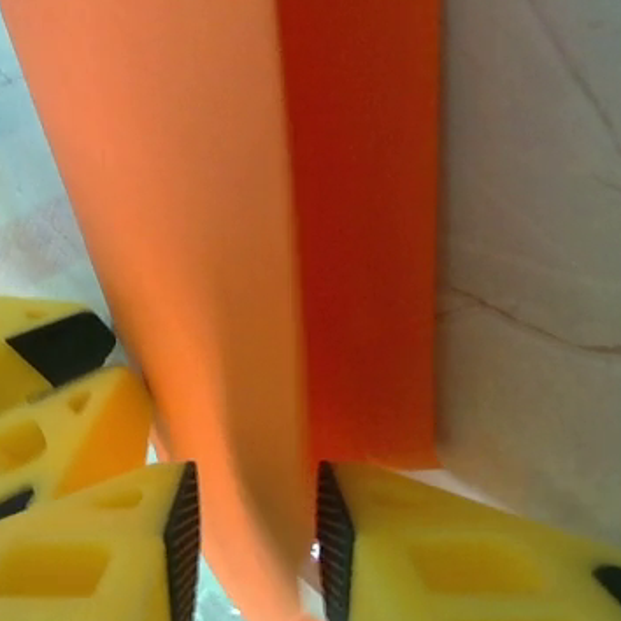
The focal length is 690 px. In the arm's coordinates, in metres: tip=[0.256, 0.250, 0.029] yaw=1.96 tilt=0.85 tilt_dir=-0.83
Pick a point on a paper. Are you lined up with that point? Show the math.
Paper: at (141, 111)
Going straight down, the gripper lands at: (290, 466)
Gap right in the picture ≈ -0.036 m
Gap up in the picture ≈ 0.039 m
Picture right, in the arm's axes = (cos(yaw), sin(yaw)) = (cos(1.96), sin(1.96)) = (-0.379, 0.925)
Picture up, in the arm's axes = (-sin(yaw), cos(yaw)) = (-0.925, -0.379)
Move = gap right × picture right + gap up × picture up = -0.036 × (-0.379, 0.925) + 0.039 × (-0.925, -0.379) = (-0.022, -0.048) m
Goal = tip + move = (0.256, 0.250) + (-0.022, -0.048) = (0.234, 0.202) m
Length of the move = √((-0.022)² + (-0.048)²) = 0.053 m
Lined up (within 0.02 m)? 0.053 ≥ 0.02, so no
